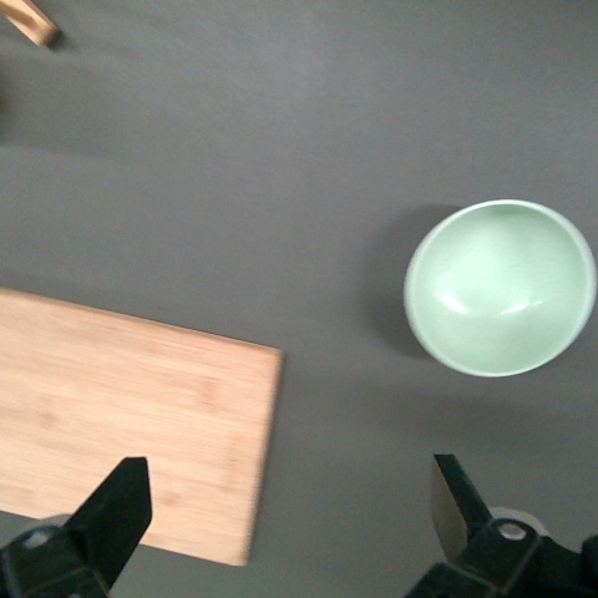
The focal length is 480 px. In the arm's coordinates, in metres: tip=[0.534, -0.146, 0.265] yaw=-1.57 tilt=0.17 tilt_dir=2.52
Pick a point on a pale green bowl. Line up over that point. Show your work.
Pale green bowl: at (501, 287)
Spot straight below the gripper: (341, 305)
Error right in the image ≈ 0.134 m
Error up in the image ≈ 0.018 m
Image right, in the arm's axes = (cos(yaw), sin(yaw)) = (cos(-1.57), sin(-1.57)) = (0.001, -1.000)
Image up, in the arm's axes = (-sin(yaw), cos(yaw)) = (1.000, 0.001)
Move = error right × image right + error up × image up = 0.134 × (0.001, -1.000) + 0.018 × (1.000, 0.001) = (0.018, -0.134) m
New position = tip + move = (0.534, -0.146) + (0.018, -0.134) = (0.552, -0.280) m
Length of the move = √(0.018² + (-0.134)²) = 0.135 m
Already lined up (within 0.02 m)? 0.135 ≥ 0.02, so no
